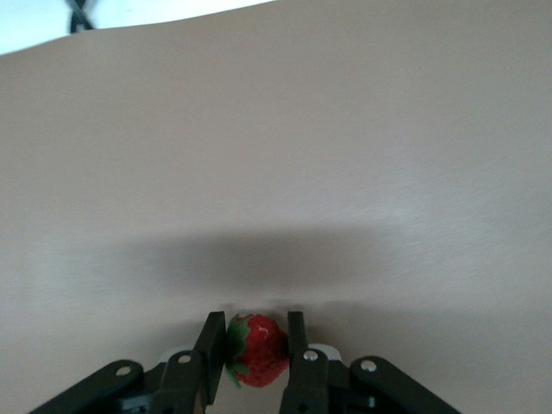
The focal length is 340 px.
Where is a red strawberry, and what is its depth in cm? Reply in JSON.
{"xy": [257, 357], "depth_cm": 14.0}
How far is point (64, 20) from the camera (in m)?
0.209
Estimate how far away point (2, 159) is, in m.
0.204
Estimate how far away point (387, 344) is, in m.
0.160
